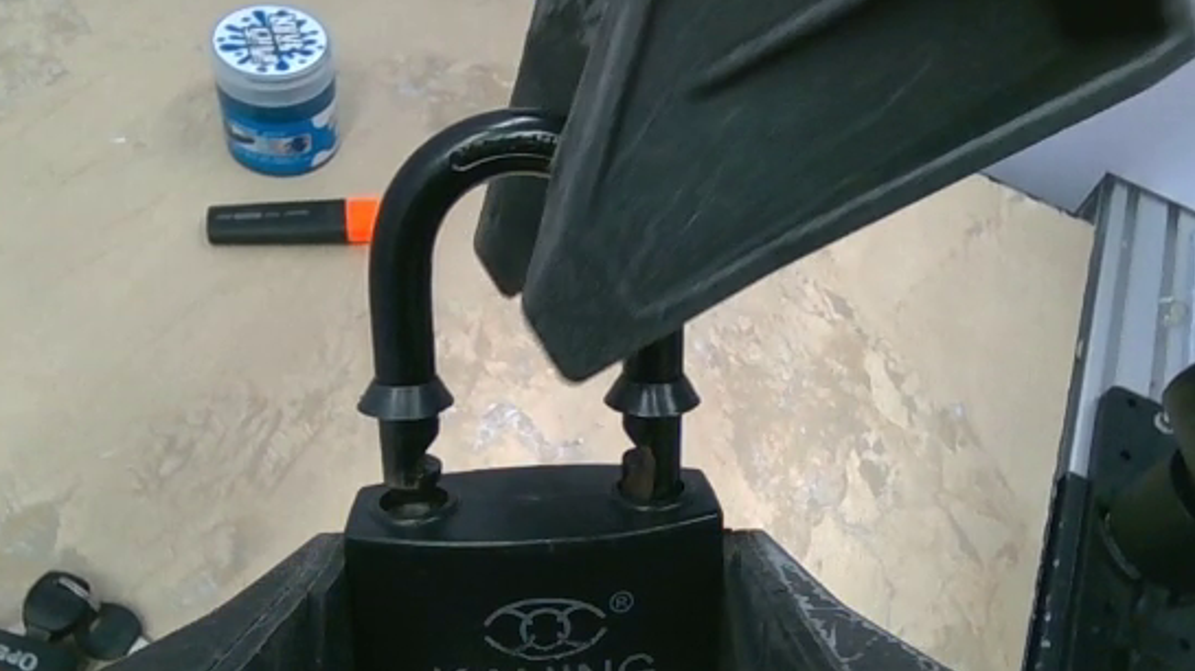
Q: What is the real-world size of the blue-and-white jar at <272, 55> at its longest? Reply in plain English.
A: It comes to about 8.9 centimeters.
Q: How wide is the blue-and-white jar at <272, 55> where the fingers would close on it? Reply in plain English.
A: 6.0 centimeters, roughly.
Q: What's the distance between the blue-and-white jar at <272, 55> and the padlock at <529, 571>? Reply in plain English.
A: Estimated: 45.3 centimeters.
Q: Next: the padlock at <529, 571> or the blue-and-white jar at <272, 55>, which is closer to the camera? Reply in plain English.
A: The padlock is in front.
